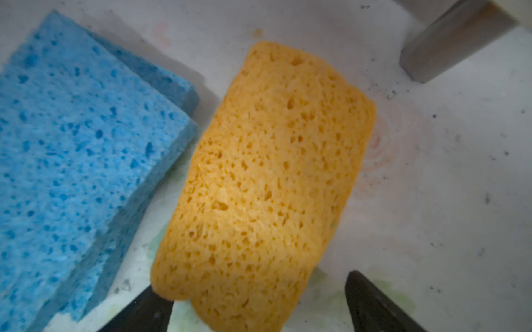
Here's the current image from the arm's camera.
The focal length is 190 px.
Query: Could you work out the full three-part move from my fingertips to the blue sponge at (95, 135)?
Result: left 69 millimetres, up 66 millimetres and forward 17 millimetres
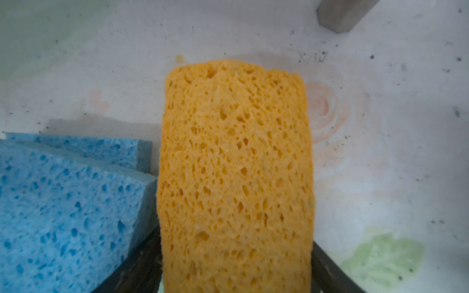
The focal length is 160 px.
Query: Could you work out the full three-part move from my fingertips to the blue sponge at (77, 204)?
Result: left 68 millimetres, up 30 millimetres and back 6 millimetres
